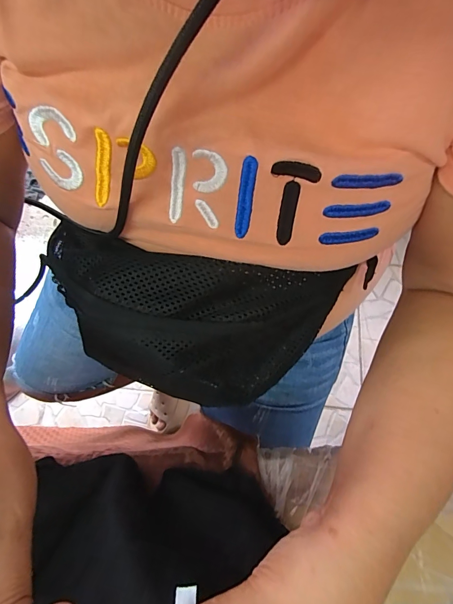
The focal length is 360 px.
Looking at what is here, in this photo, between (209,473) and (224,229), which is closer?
(224,229)

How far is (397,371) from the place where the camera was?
0.755ft

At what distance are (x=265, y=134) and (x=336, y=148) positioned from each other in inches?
1.31

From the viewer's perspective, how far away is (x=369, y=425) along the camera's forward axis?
0.218 meters

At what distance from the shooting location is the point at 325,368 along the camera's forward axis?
0.471m

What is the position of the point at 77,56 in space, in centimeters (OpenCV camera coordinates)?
(-6.8, -11.1, 16.0)

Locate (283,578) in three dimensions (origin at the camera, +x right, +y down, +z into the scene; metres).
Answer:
(0.027, 0.132, 0.169)

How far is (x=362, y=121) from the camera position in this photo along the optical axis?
0.161 meters

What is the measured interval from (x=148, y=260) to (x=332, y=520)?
188 millimetres

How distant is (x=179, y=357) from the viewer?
0.248 m

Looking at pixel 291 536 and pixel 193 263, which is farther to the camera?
pixel 193 263

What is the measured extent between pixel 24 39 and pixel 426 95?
170mm

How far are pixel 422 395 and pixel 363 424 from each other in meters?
0.038

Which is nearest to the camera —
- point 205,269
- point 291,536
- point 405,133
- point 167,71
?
point 167,71

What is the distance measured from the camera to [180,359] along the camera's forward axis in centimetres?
25.0

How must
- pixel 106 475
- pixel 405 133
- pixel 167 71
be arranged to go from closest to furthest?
pixel 167 71
pixel 405 133
pixel 106 475

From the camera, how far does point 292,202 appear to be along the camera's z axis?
18.9cm

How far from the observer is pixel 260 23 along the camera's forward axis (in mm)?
150

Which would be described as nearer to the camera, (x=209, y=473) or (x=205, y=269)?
(x=205, y=269)

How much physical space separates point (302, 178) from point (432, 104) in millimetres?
57

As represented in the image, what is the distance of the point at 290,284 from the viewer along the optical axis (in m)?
0.269

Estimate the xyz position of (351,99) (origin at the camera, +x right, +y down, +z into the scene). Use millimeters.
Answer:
(53, -86, 158)

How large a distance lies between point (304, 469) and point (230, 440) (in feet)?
0.219
